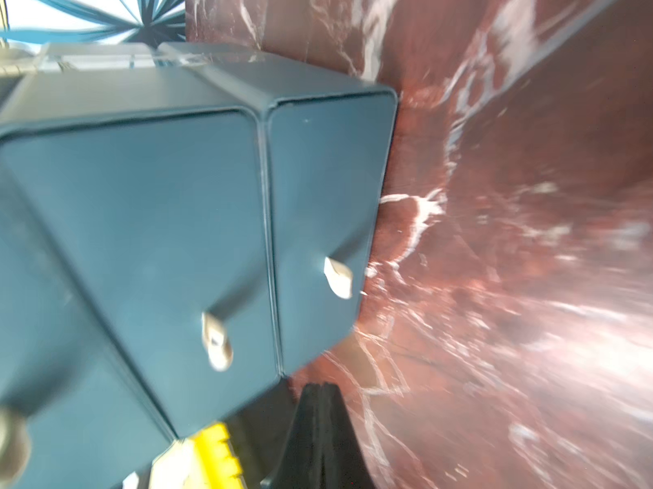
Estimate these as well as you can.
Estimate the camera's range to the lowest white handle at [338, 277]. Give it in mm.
163 mm
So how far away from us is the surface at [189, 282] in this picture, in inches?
4.6 in
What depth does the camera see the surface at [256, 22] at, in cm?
23.0 cm
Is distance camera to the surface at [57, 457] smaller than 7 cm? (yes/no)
no
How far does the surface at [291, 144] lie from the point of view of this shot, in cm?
11.3 cm
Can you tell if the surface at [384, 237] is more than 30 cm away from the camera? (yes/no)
no
